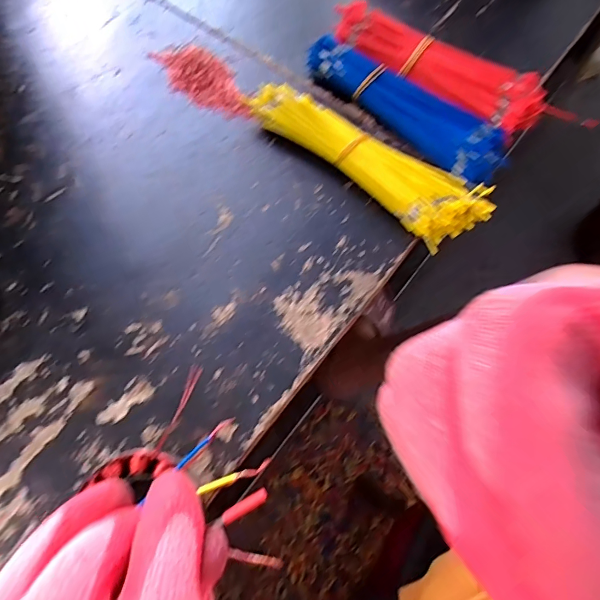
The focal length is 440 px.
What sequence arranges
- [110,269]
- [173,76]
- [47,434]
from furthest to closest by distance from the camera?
[173,76] > [110,269] > [47,434]

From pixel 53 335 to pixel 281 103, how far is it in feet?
1.037

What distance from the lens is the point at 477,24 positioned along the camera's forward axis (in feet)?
1.832

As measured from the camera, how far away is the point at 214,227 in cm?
43.0

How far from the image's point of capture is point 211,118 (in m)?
0.483

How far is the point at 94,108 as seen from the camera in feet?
1.621

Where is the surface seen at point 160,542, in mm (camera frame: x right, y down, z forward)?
(-40, 70, 127)

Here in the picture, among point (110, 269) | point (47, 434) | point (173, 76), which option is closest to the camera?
point (47, 434)

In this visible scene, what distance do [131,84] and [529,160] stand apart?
1069mm

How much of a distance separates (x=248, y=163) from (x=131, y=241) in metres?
0.146

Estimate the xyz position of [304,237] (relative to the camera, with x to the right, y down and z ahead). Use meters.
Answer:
(0.004, -0.061, 0.424)

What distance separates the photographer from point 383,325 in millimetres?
734

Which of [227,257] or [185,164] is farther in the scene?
[185,164]

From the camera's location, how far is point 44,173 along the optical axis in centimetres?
45.7

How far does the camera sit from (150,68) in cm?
51.5

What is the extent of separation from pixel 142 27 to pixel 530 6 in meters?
0.532

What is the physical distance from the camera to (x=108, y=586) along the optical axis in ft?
0.394

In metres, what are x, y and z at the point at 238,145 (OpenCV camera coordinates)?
(-0.066, -0.167, 0.471)

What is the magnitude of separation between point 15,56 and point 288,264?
1.411ft

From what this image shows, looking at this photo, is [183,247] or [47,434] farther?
[183,247]

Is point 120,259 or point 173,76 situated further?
point 173,76

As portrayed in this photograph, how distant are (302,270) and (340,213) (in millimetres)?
75

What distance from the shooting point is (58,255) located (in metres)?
0.419
